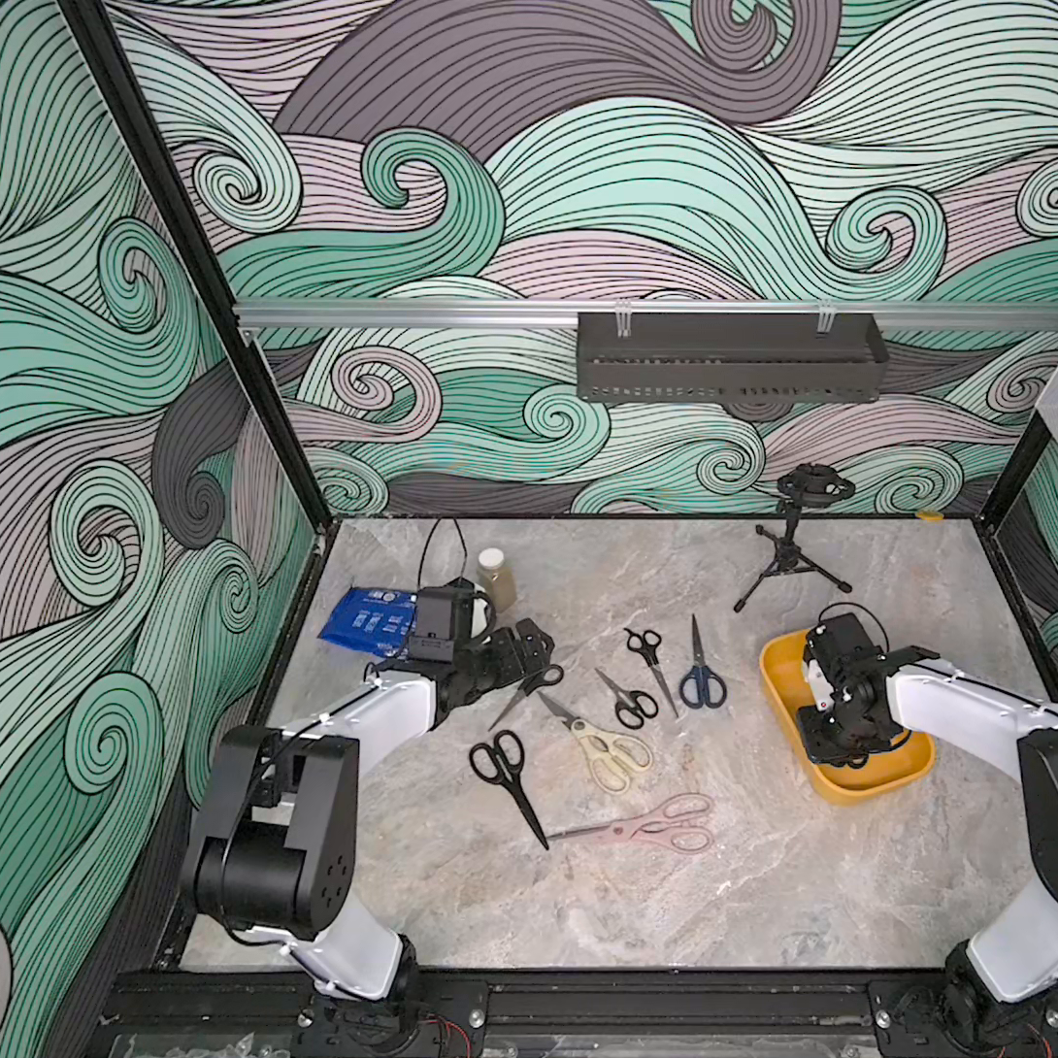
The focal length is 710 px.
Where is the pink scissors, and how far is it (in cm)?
(669, 824), 88.5 cm
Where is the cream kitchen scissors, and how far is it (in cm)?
(610, 757), 93.8 cm
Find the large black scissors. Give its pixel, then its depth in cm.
(501, 762), 94.1 cm
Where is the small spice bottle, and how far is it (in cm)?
(498, 579), 104.8 cm
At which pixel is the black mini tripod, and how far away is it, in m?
(810, 485), 0.887 m
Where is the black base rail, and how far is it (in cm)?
(248, 1009), 76.2 cm
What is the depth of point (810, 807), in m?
0.903
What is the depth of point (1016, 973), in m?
0.603
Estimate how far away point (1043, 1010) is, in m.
0.685
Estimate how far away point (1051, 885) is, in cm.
50.3
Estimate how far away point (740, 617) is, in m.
1.099
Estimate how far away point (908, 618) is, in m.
1.099
